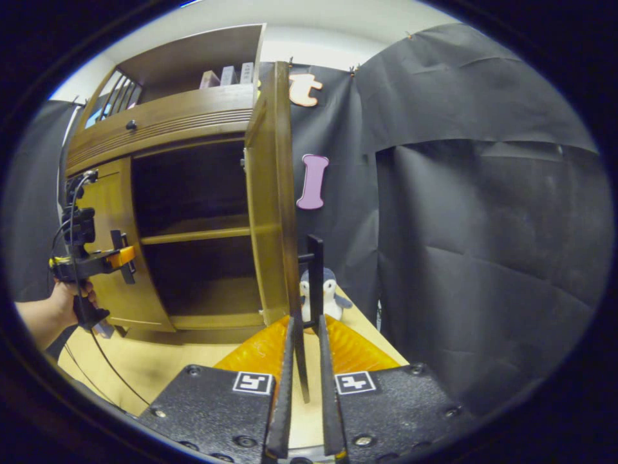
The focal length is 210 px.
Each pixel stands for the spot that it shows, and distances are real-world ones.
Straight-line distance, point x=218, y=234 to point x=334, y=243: 820 mm.
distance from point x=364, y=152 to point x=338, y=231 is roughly 509 mm
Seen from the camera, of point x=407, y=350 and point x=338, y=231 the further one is point x=338, y=231.
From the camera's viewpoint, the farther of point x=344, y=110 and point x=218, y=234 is point x=344, y=110.
